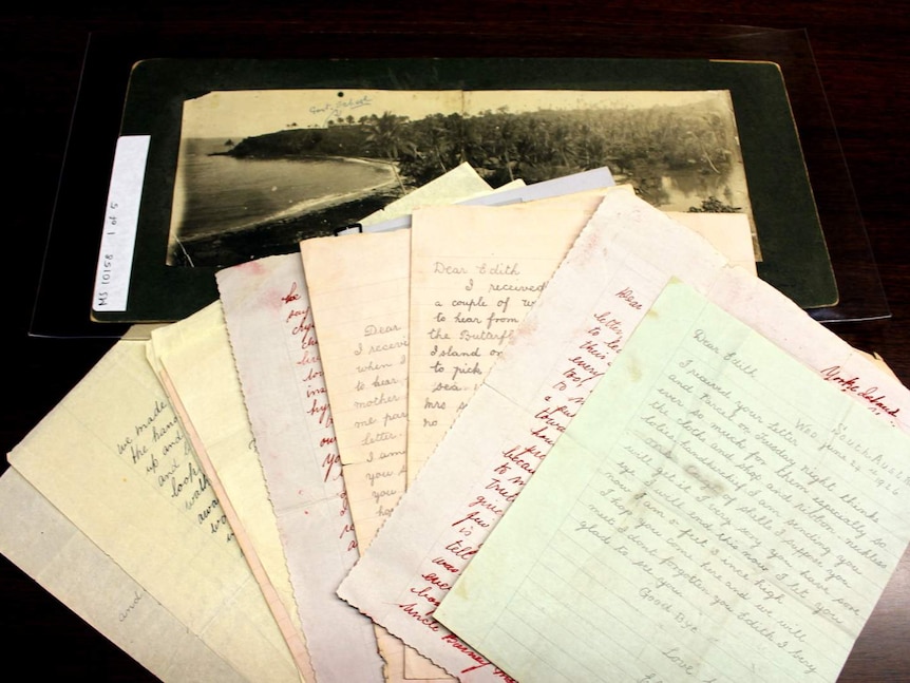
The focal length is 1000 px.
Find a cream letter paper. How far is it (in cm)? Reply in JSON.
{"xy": [475, 298], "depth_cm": 48.2}
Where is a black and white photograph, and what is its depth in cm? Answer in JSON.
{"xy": [421, 139], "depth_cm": 54.3}
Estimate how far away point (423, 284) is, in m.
0.484
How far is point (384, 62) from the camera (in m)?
0.563
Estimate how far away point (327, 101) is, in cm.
55.2
